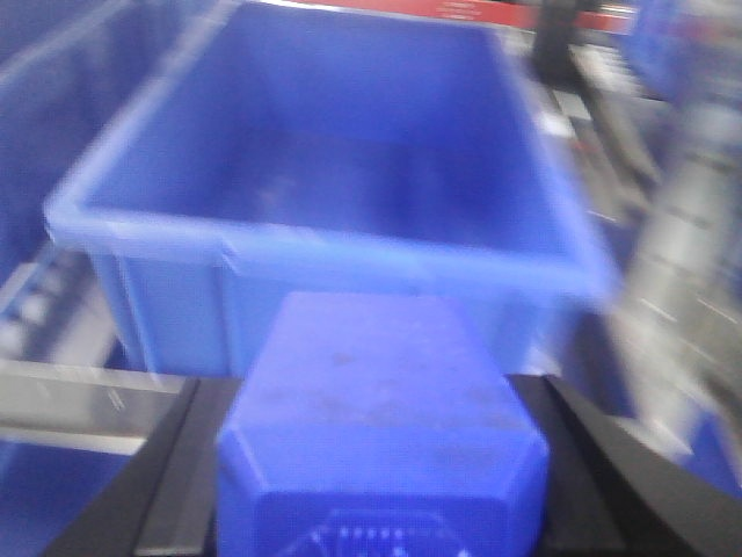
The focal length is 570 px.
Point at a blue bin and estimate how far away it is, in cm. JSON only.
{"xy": [375, 438], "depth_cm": 7.2}
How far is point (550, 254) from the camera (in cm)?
43.0
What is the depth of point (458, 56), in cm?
72.6
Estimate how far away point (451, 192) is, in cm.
70.3
